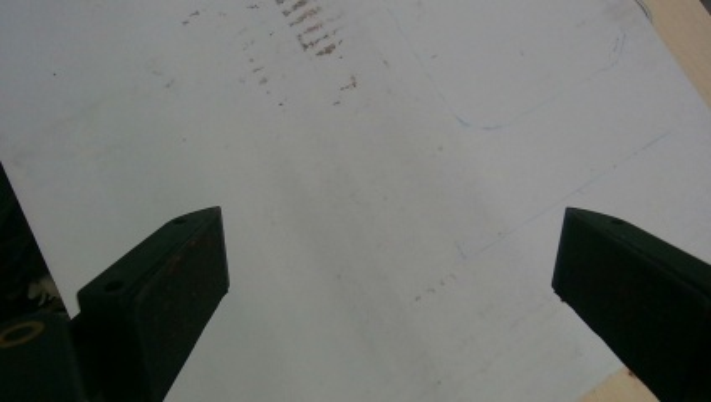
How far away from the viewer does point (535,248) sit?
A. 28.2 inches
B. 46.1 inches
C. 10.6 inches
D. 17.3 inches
C
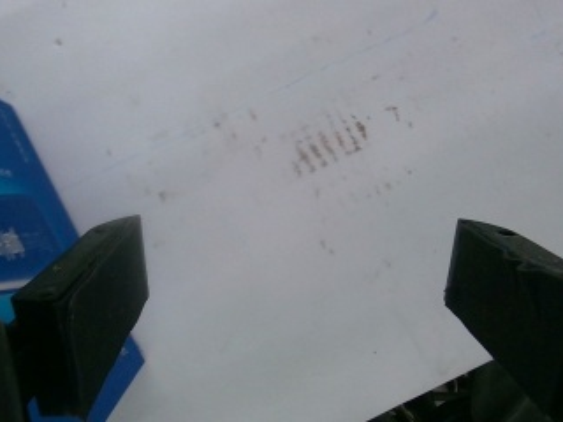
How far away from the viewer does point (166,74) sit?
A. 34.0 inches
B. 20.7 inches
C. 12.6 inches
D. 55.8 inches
C
